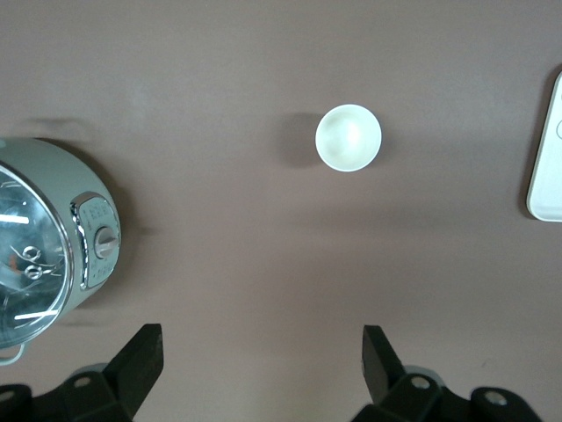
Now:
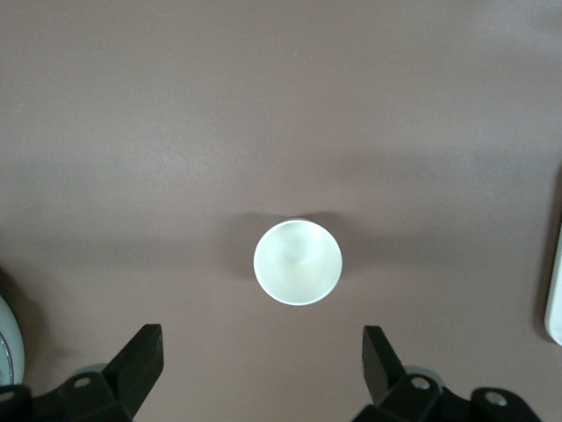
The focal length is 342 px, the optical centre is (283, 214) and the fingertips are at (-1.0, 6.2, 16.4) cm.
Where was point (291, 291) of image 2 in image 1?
[340, 162]
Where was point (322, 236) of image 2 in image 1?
[367, 119]
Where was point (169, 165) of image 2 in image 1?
[236, 73]
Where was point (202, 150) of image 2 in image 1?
[263, 60]
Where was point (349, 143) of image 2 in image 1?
[383, 55]
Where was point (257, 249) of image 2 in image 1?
[318, 128]
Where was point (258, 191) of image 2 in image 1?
[309, 93]
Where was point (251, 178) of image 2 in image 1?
[303, 83]
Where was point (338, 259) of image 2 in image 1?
[378, 137]
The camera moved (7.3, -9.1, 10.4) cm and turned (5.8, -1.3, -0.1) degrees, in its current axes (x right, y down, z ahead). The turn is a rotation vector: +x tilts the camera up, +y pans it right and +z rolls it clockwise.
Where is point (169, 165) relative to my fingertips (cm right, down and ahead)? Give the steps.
Match in image 1: (236, 73)
Lens distortion: small
Without the rotation = (236, 73) rotated by (-5.8, 1.3, 0.1) degrees = (246, 112)
Shift in x = 246 - 169 = 77 px
Pixels from centre = 246 - 283 = -37 px
Depth = (focal length * move right - pixels from centre * move ahead) / shift = (342 * 7.3 - (-37) * 10.4) / 77 = (2496.6 - (-384.8)) / 77 = 2881.4 / 77 = 37.4 cm
Right of the camera = (x - centre x) * depth / focal length = (169 - 283) * 37.4 / 342 = -12.5 cm
Down from the camera = (y - centre y) * depth / focal length = (165 - 214) * 37.4 / 342 = -5.4 cm
Offset = (right, down, depth) - fingertips = (-12.5, -5.4, 37.4) - (-1.0, 6.2, 16.4) = (-11.5, -11.6, 21.0) cm
If I closed now, would that point be between the fingertips? no
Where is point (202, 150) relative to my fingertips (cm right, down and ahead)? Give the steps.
Match in image 1: (263, 60)
Lens distortion: small
Without the rotation = (263, 60) rotated by (-5.8, 1.3, 0.1) degrees = (272, 100)
Shift in x = 272 - 202 = 70 px
Pixels from centre = 272 - 283 = -11 px
Depth = (focal length * move right - pixels from centre * move ahead) / shift = (342 * 7.3 - (-11) * 10.4) / 70 = (2496.6 - (-114.4)) / 70 = 2611 / 70 = 37.3 cm
Right of the camera = (x - centre x) * depth / focal length = (202 - 283) * 37.3 / 342 = -8.8 cm
Down from the camera = (y - centre y) * depth / focal length = (150 - 214) * 37.3 / 342 = -7.0 cm
Offset = (right, down, depth) - fingertips = (-8.8, -7.0, 37.3) - (-1.0, 6.2, 16.4) = (-7.8, -13.2, 20.9) cm
If I closed now, would that point be between the fingertips? no
